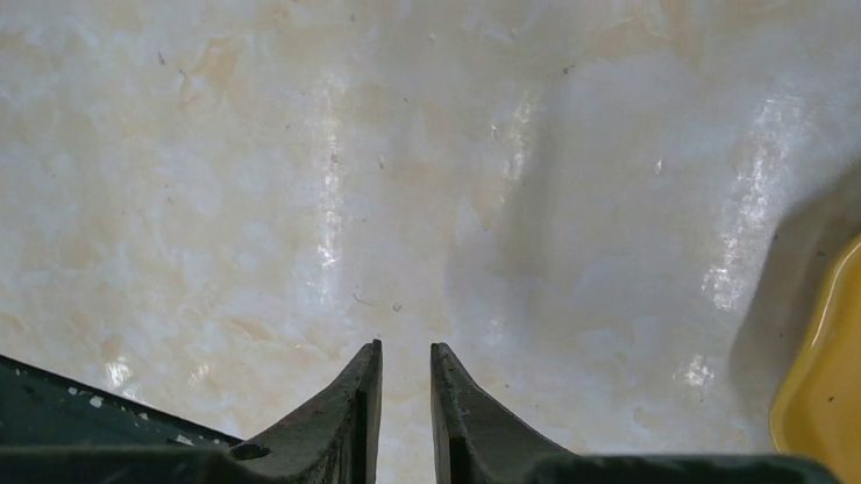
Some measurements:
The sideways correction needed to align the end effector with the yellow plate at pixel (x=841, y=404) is 13.0 cm right.
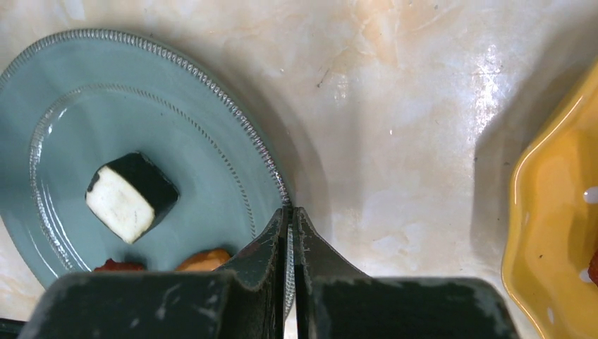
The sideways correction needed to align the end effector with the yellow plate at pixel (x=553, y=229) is 11.3 cm right.
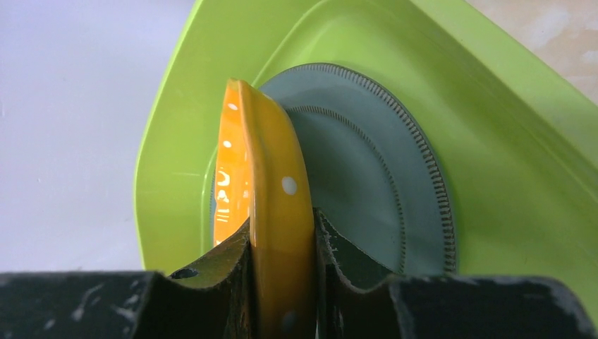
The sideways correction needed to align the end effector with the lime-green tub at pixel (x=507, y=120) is 9.2 cm right.
